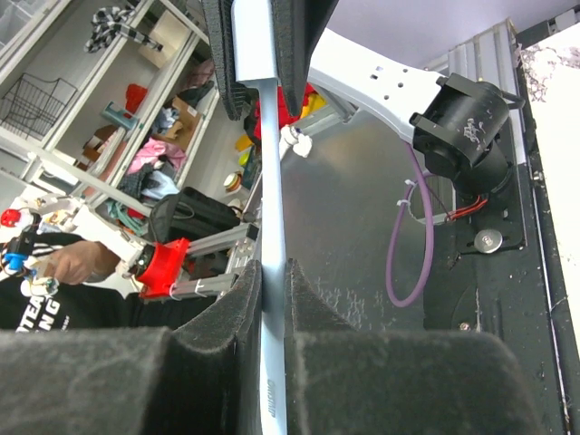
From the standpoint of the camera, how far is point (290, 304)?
0.094 m

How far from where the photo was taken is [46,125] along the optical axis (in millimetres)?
1781

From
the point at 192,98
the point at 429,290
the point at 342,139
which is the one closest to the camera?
the point at 429,290

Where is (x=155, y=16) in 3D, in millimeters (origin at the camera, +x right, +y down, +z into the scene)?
(-902, -1335, 2306)

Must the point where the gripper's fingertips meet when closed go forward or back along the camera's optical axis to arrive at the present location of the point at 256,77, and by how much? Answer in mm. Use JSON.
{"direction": "back", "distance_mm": 40}

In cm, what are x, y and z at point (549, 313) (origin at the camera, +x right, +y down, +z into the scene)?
(24.3, 8.8, 33.1)

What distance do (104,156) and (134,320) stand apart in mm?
1108

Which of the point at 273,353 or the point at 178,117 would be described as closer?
the point at 273,353

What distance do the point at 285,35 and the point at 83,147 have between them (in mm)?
2244

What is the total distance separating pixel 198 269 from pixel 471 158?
2.332 ft

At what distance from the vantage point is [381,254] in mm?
503

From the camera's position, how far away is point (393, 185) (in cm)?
55.2

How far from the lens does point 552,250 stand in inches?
13.92

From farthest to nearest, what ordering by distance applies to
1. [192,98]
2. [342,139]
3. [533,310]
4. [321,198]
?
[192,98] > [342,139] > [321,198] > [533,310]

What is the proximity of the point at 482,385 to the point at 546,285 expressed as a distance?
0.393m

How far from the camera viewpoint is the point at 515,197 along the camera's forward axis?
0.400m

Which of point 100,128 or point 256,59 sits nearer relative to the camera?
point 256,59

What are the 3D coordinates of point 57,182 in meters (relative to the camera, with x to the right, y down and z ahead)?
(-1.345, -0.214, 2.009)

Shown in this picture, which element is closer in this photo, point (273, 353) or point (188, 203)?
point (273, 353)

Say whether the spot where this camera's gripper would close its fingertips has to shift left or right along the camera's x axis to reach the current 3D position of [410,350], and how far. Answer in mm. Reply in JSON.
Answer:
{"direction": "right", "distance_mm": 17}

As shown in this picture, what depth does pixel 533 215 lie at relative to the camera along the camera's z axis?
382mm

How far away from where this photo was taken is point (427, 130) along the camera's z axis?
13.57 inches

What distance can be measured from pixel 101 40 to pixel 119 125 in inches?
20.74

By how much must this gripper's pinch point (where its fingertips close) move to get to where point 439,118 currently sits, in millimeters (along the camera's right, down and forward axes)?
(151, -121, 202)

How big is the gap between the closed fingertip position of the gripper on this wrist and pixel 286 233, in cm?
54.5

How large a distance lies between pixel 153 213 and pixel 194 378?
1853 millimetres

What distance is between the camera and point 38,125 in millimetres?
1760
